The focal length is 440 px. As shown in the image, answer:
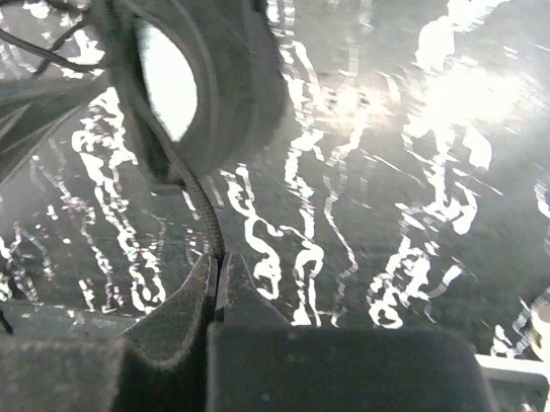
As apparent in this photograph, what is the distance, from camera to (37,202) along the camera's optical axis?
1.394 feet

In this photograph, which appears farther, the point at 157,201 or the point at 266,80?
the point at 157,201

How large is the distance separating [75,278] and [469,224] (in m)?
0.39

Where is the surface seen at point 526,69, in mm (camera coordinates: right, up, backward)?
(150, 82, -273)

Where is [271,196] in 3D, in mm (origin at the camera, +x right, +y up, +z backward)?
(-3, 7, -358)

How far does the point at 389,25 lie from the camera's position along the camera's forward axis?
0.28m

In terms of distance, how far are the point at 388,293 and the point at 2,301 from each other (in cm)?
46.6

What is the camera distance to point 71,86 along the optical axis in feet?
0.67

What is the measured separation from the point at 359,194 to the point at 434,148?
0.06 meters

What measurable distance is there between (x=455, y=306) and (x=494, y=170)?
12.3 centimetres

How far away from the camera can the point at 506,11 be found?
261 mm

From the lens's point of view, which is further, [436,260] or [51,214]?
[51,214]

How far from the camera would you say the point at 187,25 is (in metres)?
0.22

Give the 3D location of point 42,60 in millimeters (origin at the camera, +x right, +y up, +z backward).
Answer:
(-190, 119, -344)

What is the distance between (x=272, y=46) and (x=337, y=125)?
7.1 centimetres

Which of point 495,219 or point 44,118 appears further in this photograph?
point 495,219

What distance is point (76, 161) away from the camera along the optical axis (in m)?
0.39

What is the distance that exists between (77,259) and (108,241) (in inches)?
2.17

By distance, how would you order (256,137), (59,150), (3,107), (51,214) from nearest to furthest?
(3,107)
(256,137)
(59,150)
(51,214)

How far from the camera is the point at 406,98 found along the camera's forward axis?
0.974 ft

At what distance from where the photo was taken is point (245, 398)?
0.03 metres

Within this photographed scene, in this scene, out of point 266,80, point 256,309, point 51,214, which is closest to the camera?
point 256,309

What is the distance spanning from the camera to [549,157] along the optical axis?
295 millimetres
